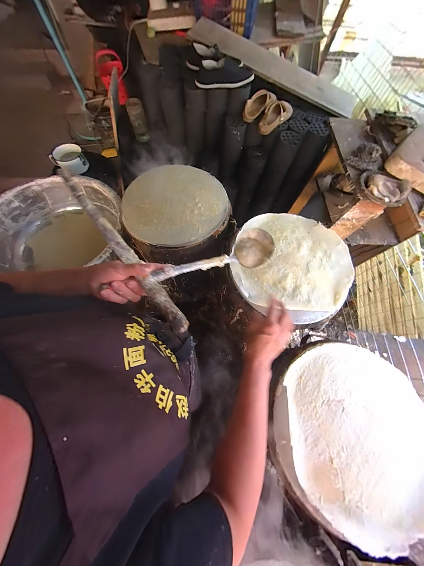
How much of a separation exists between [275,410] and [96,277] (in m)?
0.49

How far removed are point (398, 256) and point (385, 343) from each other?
0.87m

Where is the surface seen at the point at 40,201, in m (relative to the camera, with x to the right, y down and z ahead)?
(-0.830, -0.392, 0.901)

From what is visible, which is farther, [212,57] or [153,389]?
[212,57]

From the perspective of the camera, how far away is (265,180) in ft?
3.31

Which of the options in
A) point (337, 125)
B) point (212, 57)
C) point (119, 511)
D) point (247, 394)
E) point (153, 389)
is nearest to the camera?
point (119, 511)

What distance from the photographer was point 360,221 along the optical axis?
2.320ft

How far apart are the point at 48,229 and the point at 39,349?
1.11 meters

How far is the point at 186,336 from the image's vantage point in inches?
20.51

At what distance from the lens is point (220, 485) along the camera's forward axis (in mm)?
270

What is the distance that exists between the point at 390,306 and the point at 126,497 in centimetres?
139.6

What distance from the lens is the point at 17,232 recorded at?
2.827ft

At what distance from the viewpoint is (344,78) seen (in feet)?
4.23

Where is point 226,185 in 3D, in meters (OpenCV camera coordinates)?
(0.086, -0.572, 1.088)

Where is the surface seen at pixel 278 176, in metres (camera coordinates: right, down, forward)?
(0.354, -0.563, 0.988)

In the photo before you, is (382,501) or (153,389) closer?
(153,389)

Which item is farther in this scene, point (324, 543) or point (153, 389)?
point (324, 543)

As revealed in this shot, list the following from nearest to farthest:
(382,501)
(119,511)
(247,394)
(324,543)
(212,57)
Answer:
(119,511), (247,394), (382,501), (324,543), (212,57)

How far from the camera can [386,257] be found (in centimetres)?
107.8

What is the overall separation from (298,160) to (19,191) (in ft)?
4.45

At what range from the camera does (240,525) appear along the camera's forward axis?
0.781ft

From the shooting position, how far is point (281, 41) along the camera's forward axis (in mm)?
1086

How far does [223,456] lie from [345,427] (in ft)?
1.08
